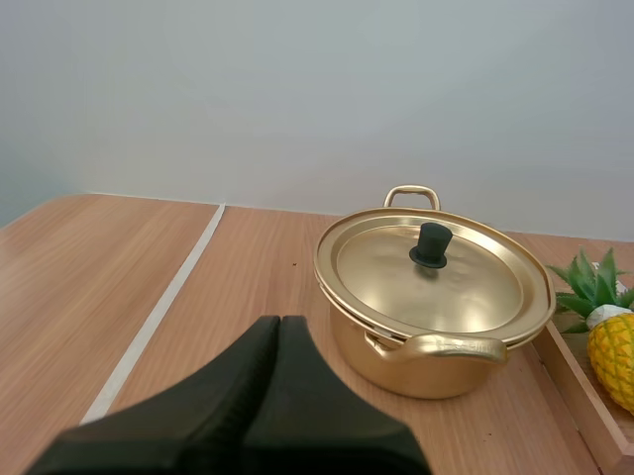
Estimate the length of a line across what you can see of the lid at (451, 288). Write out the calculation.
Actual size: about 16.6 cm
Opposite edges: (339, 221), (529, 336)
Size in the image = sqrt((529 - 339)^2 + (336 - 221)^2) = 222 px
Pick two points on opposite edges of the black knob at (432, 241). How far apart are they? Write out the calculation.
Actual size: about 3.1 cm
Opposite edges: (425, 265), (439, 224)
Size in the image = sqrt((439 - 425)^2 + (265 - 224)^2) = 43 px
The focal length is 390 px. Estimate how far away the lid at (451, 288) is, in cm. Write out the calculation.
Depth = focal length * actual size / size in the image = 390 * 16.6 / 222 = 29.2 cm
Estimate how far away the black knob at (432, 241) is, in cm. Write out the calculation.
Depth = focal length * actual size / size in the image = 390 * 3.1 / 43 = 28.1 cm
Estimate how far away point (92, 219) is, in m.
0.447
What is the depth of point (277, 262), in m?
0.399
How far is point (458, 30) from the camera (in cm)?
38.3
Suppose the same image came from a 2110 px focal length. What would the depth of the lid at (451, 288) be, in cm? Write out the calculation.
Depth = focal length * actual size / size in the image = 2110 * 16.6 / 222 = 157.8 cm
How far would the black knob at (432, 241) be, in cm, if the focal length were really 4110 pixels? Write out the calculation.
Depth = focal length * actual size / size in the image = 4110 * 3.1 / 43 = 296.3 cm
